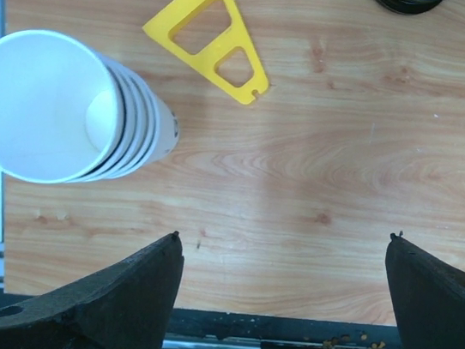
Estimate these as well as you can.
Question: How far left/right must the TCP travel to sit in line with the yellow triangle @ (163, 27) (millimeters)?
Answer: 122 millimeters to the left

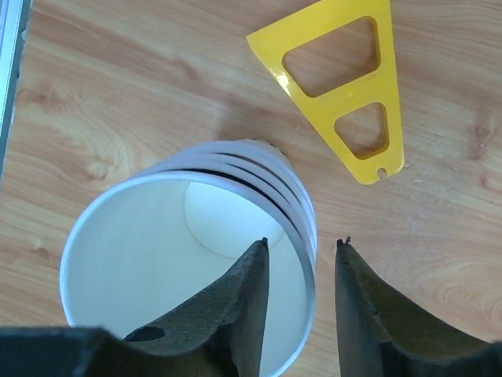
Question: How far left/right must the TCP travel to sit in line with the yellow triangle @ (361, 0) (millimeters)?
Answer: 36 millimeters to the right

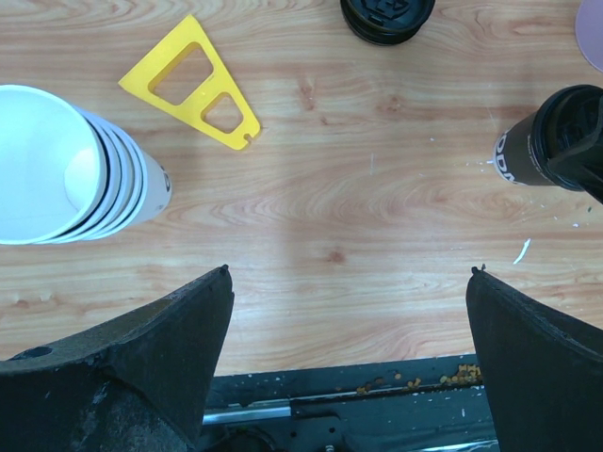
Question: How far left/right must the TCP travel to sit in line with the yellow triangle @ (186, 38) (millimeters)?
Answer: 160 millimeters to the left

